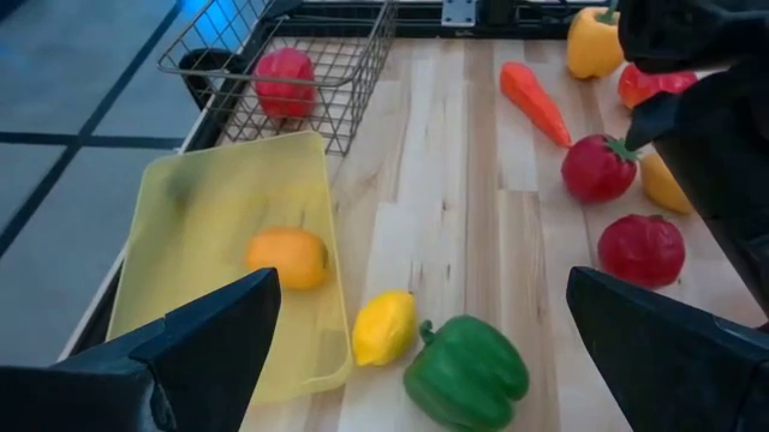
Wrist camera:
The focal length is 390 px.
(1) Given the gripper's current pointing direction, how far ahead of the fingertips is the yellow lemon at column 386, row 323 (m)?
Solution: 0.170 m
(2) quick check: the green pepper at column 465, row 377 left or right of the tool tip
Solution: right
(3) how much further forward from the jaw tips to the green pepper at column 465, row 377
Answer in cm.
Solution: 11.4 cm
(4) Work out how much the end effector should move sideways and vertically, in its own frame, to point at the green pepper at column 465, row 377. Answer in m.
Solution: right 0.042 m, then down 0.134 m
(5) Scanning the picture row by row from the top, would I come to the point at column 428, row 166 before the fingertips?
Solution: yes
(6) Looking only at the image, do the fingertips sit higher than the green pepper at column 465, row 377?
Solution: yes
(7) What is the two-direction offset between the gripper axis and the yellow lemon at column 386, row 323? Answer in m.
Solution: left 0.012 m, then down 0.130 m
